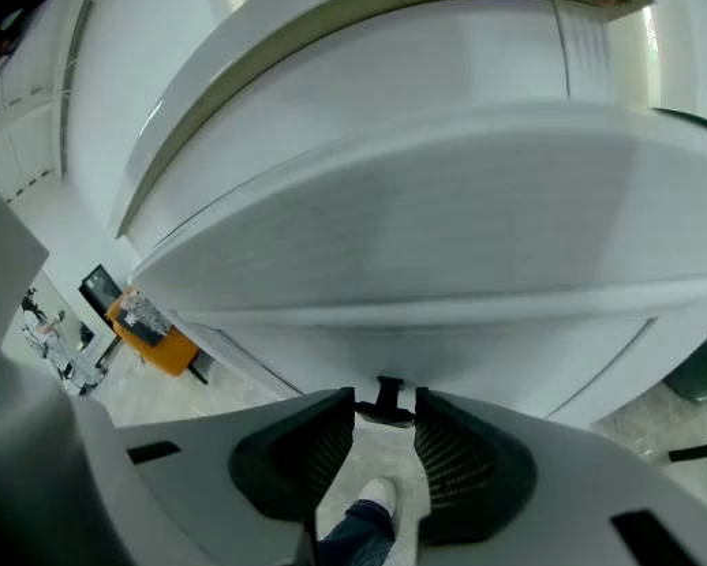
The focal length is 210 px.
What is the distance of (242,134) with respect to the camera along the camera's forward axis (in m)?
0.191

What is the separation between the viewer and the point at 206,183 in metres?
0.250

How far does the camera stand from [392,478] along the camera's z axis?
413 mm

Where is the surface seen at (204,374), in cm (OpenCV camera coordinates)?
(-86.7, 50.6, 100.2)

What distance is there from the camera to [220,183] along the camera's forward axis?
24.5 cm

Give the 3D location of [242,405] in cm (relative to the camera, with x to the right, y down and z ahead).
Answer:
(-49.6, 52.0, 76.7)

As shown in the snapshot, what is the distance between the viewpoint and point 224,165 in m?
0.225

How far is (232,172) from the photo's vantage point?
229mm

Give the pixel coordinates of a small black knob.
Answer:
(389, 398)

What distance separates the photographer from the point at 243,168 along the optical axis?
22.2cm

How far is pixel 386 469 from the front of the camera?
0.435 m

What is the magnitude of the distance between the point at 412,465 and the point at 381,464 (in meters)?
0.089
